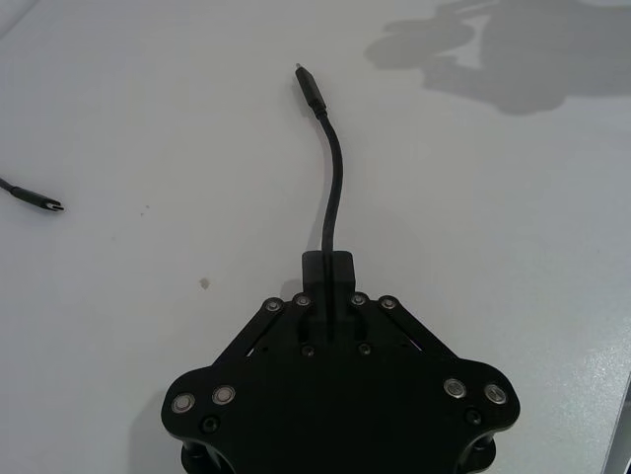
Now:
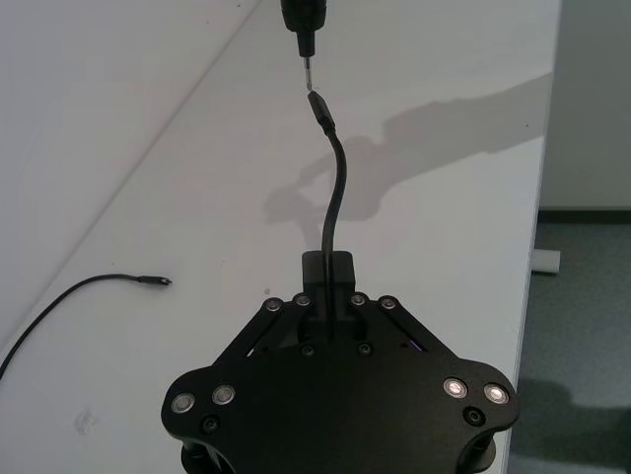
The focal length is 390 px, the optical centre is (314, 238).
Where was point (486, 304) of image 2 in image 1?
[561, 393]
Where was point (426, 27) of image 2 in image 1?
out of view
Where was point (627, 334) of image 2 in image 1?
hidden
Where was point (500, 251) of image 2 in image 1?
[594, 304]
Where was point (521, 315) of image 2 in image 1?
[611, 426]
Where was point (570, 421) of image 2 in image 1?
hidden
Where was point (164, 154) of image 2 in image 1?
out of view
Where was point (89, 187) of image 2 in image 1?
out of view
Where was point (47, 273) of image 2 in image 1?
out of view
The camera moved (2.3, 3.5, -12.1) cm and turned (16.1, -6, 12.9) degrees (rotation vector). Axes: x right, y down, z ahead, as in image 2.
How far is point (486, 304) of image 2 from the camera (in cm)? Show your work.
Same point in image 1: (561, 393)
Lens distortion: small
Without the rotation = (561, 393) rotated by (-16.1, 6, -12.9) degrees = (720, 476)
Shift in x = 720 - 486 = 234 px
Pixels from centre = 720 - 314 = 406 px
Depth = (focal length · move right - pixels from centre · move ahead) / shift = (390 · 2.3 - 406 · (-12.1)) / 234 = (897 - (-4912.6)) / 234 = 5809.6 / 234 = 24.8 cm
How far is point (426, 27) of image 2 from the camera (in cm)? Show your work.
Same point in image 1: out of view, so can't triangulate
Depth ≈ 53.3 cm
